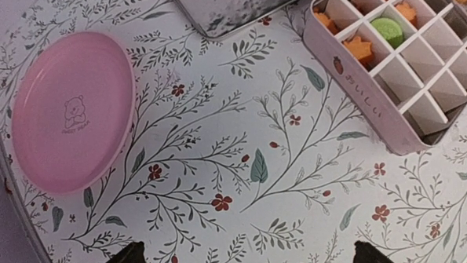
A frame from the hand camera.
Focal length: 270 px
- Which half of the photo could be discarded by mistake without losing the green cookie, left or right? Return JSON.
- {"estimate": "left"}
- From the camera's view, if the gripper moved a little rightward, would the space between it and the green cookie get smaller or larger? Return JSON.
- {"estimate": "smaller"}
